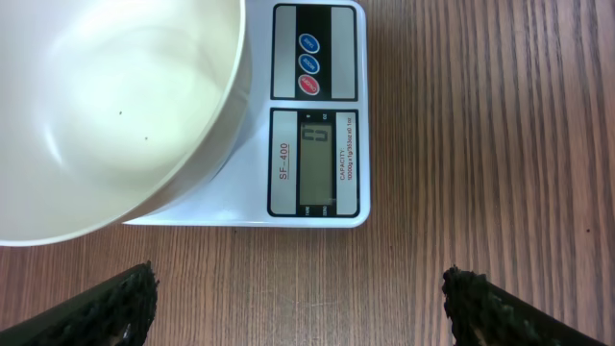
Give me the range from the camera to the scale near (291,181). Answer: About 191 millimetres.
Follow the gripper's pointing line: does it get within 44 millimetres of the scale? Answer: Yes.
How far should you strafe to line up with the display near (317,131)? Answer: Right 7 millimetres.
